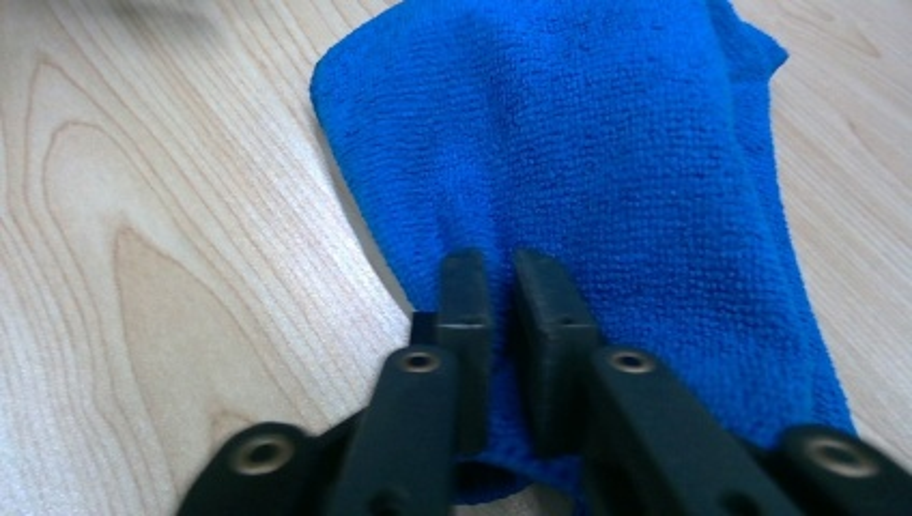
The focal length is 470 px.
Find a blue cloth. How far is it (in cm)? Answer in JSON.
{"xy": [549, 125], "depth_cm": 10.5}
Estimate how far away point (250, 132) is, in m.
0.140
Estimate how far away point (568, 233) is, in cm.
10.0
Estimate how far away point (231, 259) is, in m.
0.120
